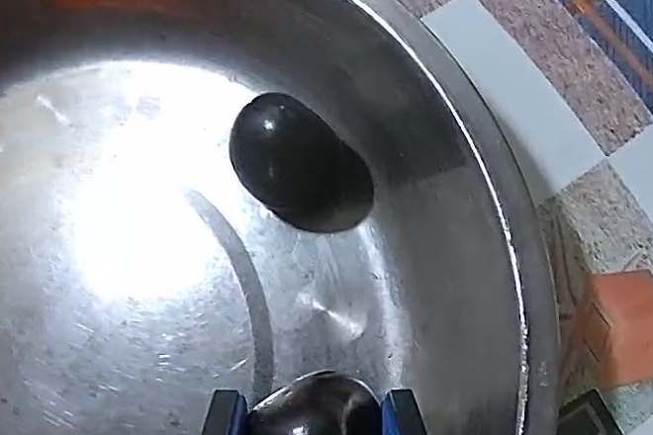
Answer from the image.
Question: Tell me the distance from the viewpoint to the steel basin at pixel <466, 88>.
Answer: roughly 12.0 cm

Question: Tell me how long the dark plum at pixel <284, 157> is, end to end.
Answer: roughly 4.0 cm

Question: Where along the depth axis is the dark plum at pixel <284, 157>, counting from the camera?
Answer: roughly 13.3 cm

